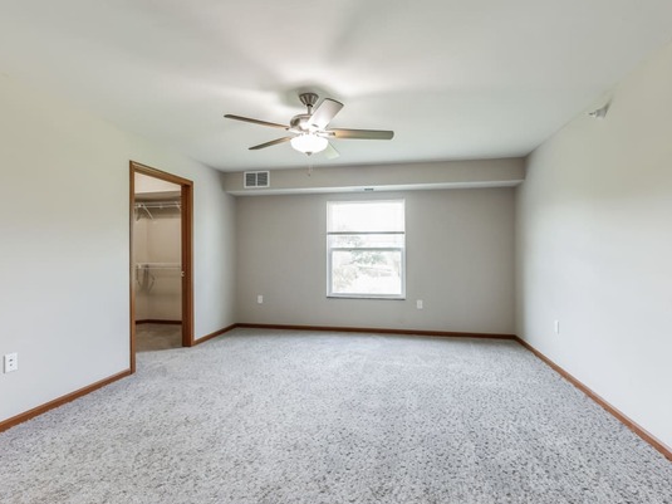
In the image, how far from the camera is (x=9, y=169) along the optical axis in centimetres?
233

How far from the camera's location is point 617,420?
235 centimetres

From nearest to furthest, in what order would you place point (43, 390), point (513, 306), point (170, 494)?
point (170, 494) → point (43, 390) → point (513, 306)

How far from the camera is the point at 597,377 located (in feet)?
8.71

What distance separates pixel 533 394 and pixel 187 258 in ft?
12.7

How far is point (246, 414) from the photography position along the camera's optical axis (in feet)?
8.17

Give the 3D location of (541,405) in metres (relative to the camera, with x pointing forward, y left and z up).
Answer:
(2.61, -1.56, -1.16)

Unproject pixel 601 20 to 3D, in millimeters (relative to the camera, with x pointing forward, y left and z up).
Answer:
(1725, -1325, 1155)

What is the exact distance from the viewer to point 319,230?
5.18m

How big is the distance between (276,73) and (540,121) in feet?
7.74

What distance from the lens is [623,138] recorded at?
7.63 ft

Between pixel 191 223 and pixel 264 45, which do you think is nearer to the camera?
pixel 264 45

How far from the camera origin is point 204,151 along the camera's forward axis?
13.0 feet

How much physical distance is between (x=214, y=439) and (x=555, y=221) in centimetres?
346

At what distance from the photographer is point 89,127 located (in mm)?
2915

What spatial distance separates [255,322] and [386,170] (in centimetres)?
300

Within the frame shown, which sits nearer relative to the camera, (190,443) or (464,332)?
(190,443)

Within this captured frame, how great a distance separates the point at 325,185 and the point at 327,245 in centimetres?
92

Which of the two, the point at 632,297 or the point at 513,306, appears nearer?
the point at 632,297

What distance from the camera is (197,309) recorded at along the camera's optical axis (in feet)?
14.5

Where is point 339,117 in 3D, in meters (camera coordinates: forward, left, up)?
(2.99, -0.03, 1.16)

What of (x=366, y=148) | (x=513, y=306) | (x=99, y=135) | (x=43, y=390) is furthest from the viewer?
(x=513, y=306)

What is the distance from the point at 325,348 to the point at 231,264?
82.3 inches
